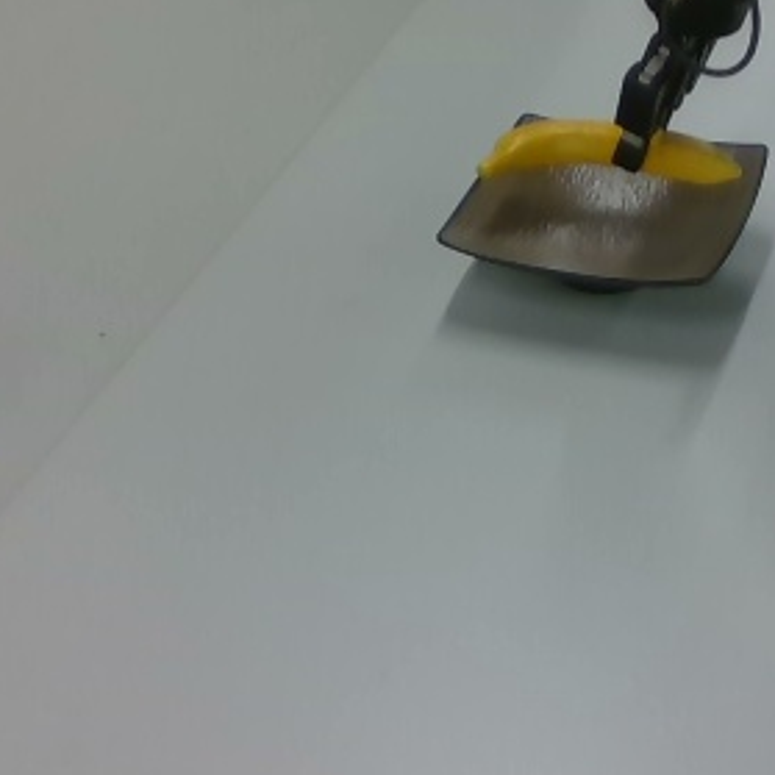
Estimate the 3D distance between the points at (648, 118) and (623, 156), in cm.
6.0
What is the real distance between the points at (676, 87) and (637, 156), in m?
0.07
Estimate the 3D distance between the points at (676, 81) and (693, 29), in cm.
5.1
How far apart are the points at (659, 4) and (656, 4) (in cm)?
0.2
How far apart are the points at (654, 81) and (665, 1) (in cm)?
5.6
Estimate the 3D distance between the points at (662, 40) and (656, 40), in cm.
0.4
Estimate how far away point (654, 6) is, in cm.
119.3
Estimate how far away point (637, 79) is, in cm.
119.0
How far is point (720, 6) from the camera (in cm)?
117.3
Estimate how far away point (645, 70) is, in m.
1.19
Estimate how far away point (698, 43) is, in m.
1.23
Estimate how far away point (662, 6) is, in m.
1.19
